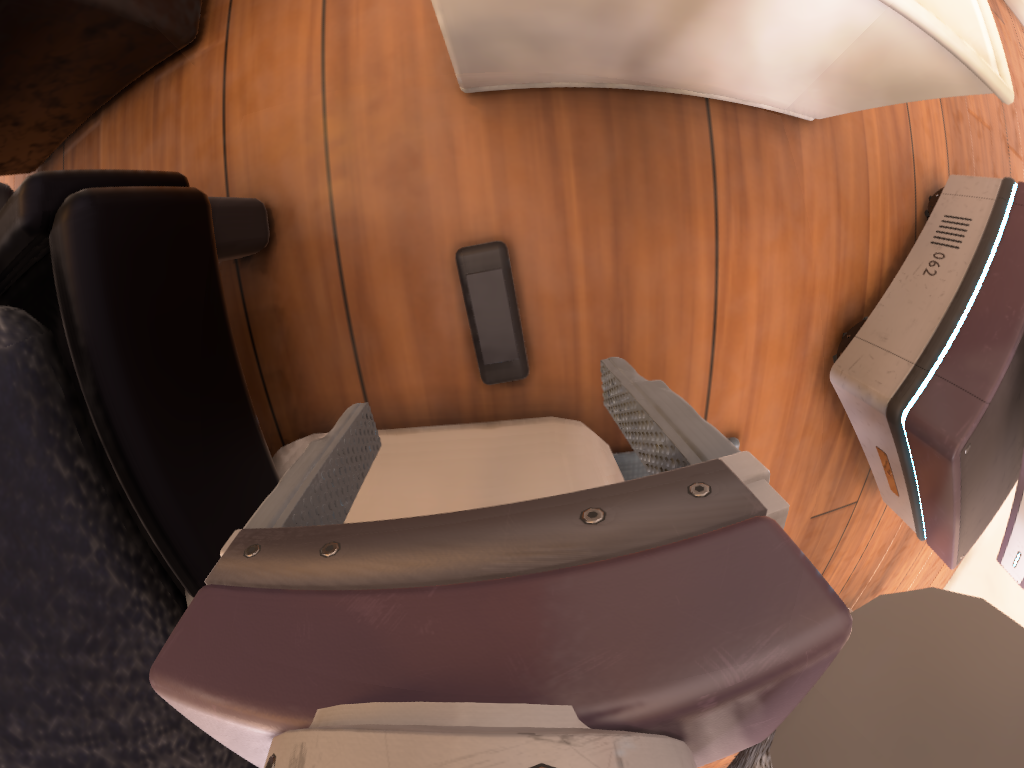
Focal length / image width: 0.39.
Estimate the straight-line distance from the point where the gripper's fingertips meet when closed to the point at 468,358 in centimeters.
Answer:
22.4

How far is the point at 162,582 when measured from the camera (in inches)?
7.53

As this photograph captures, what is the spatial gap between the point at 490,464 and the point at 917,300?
525 mm

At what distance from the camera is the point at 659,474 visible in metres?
0.074

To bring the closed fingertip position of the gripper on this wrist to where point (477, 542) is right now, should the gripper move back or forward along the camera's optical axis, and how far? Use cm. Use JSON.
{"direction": "back", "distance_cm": 12.0}

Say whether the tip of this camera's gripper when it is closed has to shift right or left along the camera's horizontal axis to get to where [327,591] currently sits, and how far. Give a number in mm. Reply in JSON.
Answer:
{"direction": "left", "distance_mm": 19}

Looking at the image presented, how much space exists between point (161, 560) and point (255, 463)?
0.124 m

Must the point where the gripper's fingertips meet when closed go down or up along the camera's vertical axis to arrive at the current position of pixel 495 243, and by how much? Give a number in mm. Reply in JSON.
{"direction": "up", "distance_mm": 138}

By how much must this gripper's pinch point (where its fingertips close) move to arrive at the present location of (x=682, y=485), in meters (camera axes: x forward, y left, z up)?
(-0.117, -0.044, -0.010)

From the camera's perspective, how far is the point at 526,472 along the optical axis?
0.971 ft

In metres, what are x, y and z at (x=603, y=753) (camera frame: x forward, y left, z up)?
(0.026, -0.009, -0.036)

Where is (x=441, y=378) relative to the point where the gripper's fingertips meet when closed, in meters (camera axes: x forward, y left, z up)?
(0.226, 0.062, 0.015)

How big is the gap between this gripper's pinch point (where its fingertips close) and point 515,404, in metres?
0.239

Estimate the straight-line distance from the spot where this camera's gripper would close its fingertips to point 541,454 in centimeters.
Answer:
14.6

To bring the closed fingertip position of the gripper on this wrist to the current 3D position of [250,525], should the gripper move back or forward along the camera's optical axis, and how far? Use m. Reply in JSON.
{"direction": "back", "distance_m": 0.091}

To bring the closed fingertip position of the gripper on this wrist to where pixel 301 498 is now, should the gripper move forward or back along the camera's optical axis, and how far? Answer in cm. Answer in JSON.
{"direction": "back", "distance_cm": 7.7}

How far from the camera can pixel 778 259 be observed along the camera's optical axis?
1.196 feet

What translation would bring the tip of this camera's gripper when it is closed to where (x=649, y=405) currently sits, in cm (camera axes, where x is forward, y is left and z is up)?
(-5.8, -5.8, 0.2)

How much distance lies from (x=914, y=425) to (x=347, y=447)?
1.545ft

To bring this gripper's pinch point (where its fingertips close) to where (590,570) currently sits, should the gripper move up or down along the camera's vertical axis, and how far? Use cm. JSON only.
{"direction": "down", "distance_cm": 1.8}
